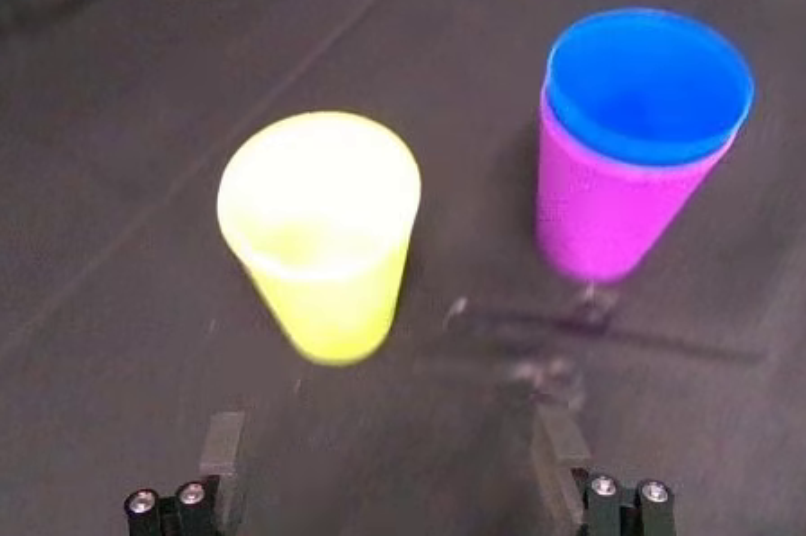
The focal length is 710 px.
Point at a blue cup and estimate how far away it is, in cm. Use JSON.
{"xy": [648, 85], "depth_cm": 26.4}
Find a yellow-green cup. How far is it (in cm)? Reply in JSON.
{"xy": [321, 193], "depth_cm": 26.0}
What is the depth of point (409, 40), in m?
0.387
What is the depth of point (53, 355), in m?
0.288
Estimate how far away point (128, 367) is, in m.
0.282
